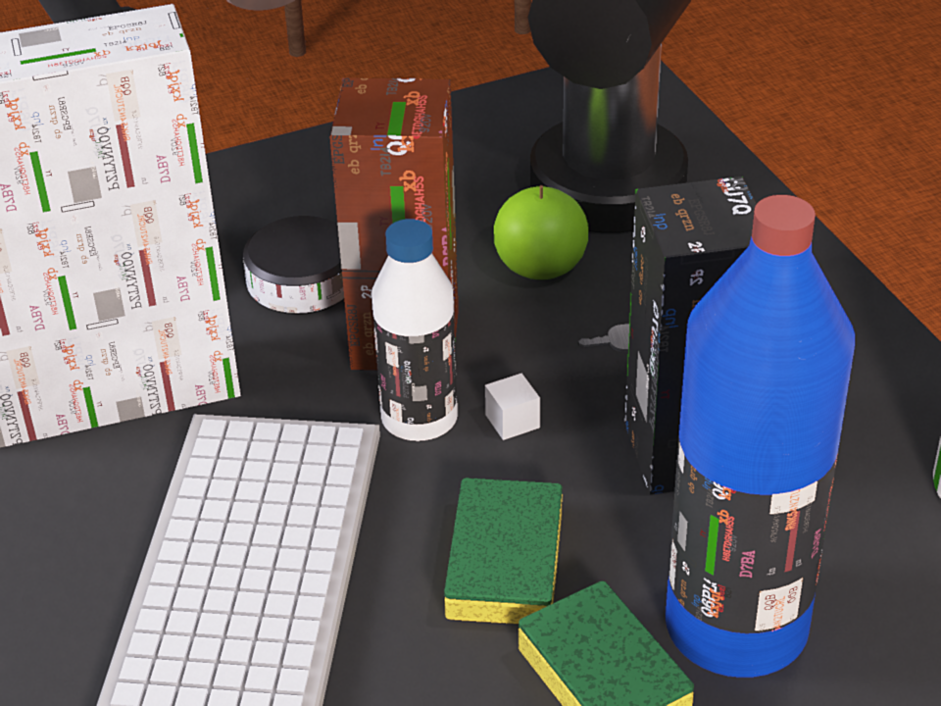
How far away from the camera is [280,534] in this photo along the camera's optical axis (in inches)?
44.28

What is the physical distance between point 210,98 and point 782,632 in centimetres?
196.9

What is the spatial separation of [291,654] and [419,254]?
26.4 centimetres

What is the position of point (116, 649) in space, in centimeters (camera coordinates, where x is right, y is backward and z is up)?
(-21.4, -105.8, -17.9)

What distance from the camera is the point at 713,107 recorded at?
9.053 ft

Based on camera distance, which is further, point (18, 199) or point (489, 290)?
point (489, 290)

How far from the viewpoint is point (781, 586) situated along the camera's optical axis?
0.998 m

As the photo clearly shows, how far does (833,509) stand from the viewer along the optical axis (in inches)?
45.27

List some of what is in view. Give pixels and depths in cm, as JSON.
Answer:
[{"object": "can", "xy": [295, 265], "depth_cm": 130.3}, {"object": "bottle", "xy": [415, 336], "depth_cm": 114.7}]

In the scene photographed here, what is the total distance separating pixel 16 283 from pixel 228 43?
6.149 ft

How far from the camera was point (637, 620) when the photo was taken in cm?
104.6

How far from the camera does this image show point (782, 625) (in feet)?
3.353

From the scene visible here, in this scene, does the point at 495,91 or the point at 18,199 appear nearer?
the point at 18,199

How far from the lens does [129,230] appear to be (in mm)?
1131

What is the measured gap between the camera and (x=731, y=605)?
1.007 m

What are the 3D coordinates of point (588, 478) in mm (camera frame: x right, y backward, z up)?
(79, -1177, -84)

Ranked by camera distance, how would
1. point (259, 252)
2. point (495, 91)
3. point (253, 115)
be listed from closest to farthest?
point (259, 252) < point (495, 91) < point (253, 115)

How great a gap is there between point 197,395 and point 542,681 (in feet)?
1.127
